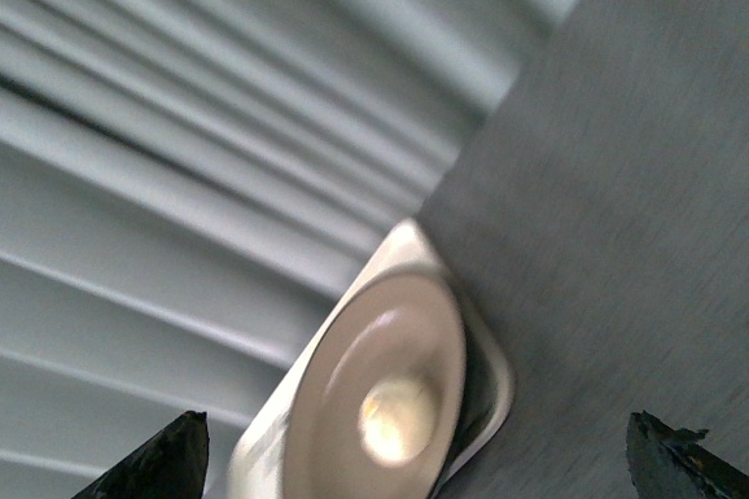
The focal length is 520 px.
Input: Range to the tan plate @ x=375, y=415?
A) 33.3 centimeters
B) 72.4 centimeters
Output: A) 33.3 centimeters
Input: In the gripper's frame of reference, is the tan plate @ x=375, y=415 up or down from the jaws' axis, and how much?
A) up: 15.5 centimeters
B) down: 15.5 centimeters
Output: B) down: 15.5 centimeters
